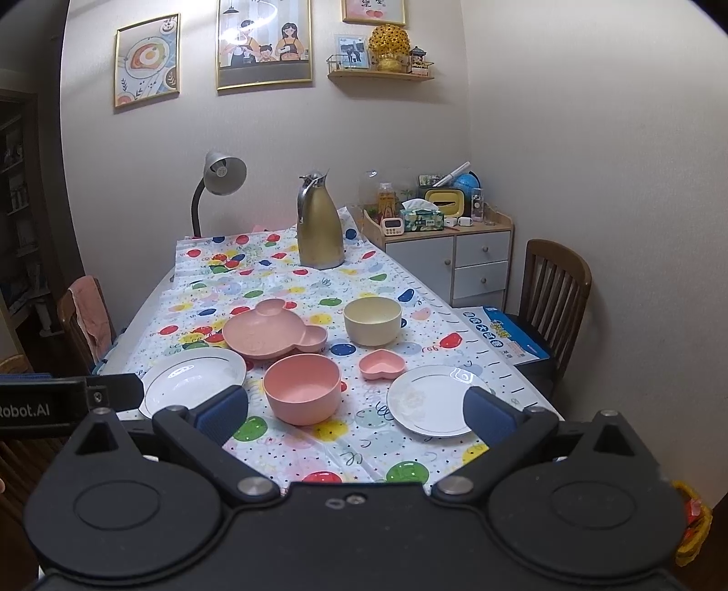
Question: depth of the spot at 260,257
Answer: Somewhere near 42.7 in.

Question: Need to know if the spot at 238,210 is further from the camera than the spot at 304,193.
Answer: yes

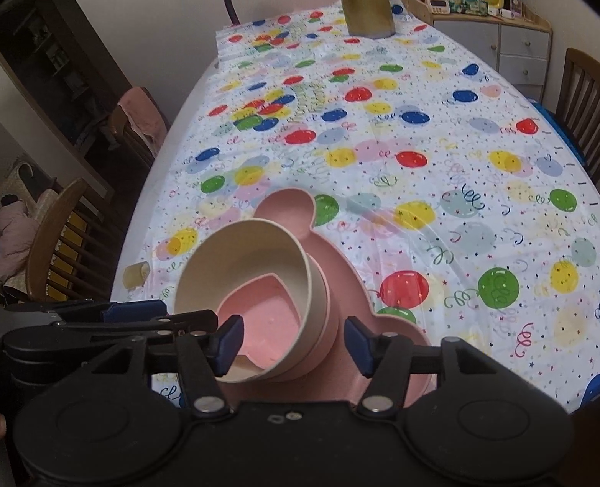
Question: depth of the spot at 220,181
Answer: Somewhere near 17.1 in.

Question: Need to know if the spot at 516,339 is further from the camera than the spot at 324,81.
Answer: no

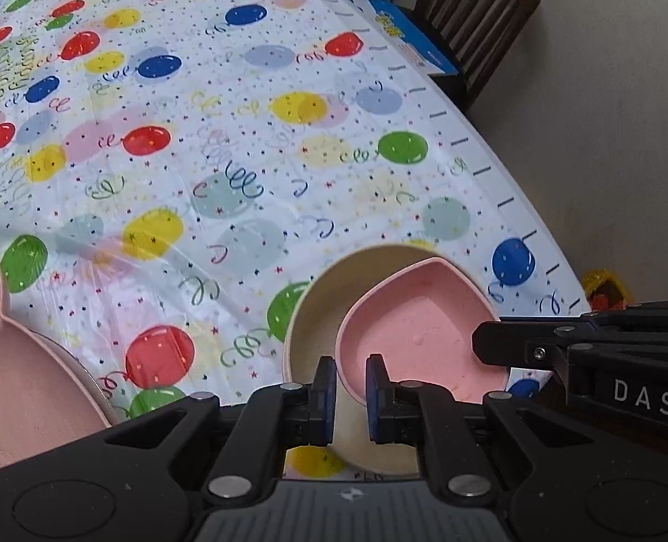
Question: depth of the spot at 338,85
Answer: Somewhere near 14.8 in.

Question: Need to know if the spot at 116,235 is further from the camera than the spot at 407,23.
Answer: no

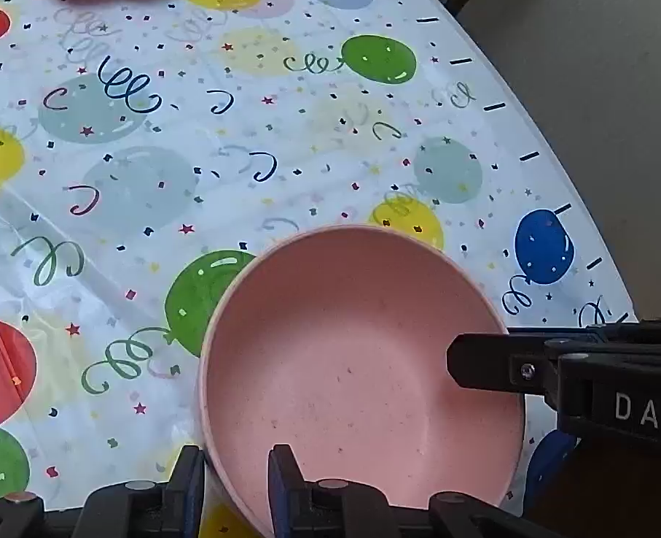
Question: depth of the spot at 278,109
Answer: Somewhere near 10.4 in.

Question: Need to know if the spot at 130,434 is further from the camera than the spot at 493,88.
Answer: no

